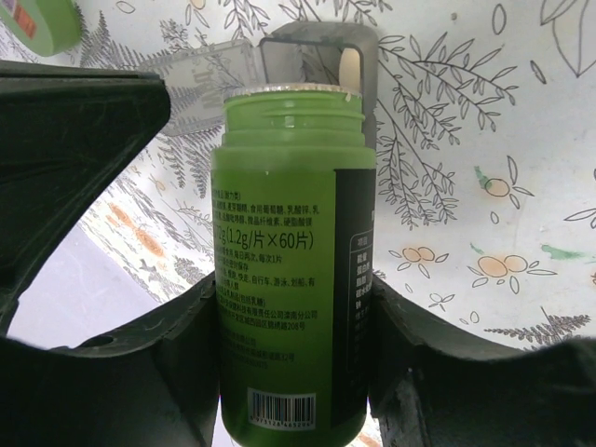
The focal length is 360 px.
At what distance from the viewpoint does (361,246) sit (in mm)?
98

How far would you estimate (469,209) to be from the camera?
5.74 inches

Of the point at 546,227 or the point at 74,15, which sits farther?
the point at 74,15

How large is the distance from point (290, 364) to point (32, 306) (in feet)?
1.733

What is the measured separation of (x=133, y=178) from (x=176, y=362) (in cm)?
26.1

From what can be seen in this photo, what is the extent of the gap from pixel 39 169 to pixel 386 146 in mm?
120

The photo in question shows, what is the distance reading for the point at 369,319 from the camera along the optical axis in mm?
106

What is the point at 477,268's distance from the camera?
0.165 m

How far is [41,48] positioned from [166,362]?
0.728 ft

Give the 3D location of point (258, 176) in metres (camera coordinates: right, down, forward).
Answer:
(-0.010, -0.012, 0.089)

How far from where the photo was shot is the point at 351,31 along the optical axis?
0.118 m

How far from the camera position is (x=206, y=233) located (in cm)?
29.3

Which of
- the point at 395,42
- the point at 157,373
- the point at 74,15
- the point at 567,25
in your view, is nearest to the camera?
the point at 157,373

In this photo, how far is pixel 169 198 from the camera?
11.28 inches

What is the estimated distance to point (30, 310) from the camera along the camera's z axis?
47.8cm

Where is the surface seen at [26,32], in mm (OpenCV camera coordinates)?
(-151, -108, 199)

